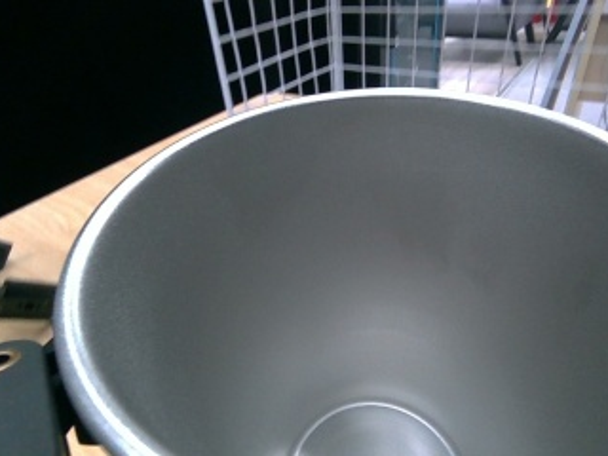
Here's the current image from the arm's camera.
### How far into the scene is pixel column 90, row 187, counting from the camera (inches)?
17.5 inches.

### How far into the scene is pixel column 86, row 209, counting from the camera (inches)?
16.0 inches.

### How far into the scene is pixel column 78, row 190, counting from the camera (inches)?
17.3 inches.

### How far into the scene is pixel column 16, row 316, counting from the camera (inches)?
9.8 inches.

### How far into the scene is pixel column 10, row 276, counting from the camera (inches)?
13.0 inches.

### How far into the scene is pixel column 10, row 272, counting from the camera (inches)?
13.1 inches.

